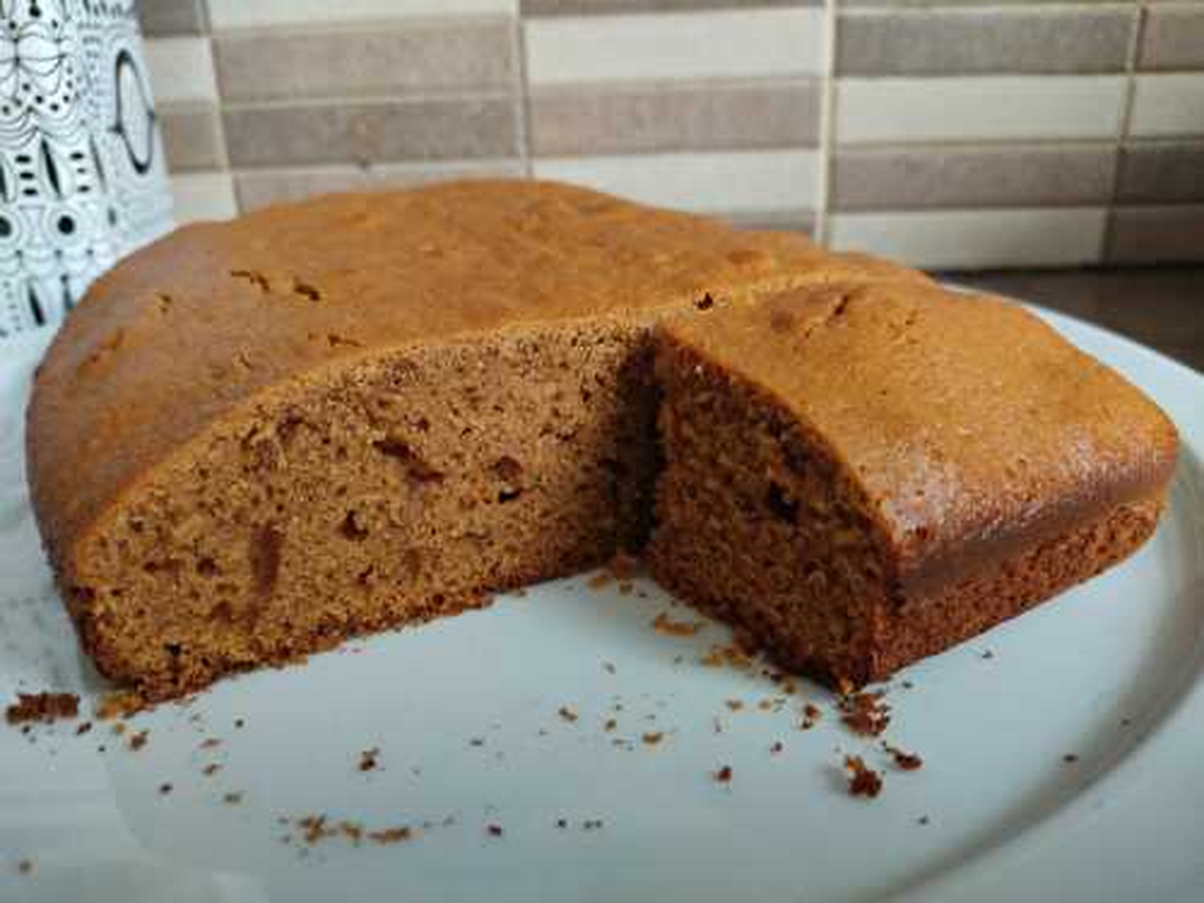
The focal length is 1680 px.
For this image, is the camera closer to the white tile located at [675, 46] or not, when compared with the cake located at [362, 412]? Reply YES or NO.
NO.
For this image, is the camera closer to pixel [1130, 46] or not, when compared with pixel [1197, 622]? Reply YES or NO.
NO.
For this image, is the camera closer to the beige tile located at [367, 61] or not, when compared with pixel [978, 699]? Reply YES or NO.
NO.
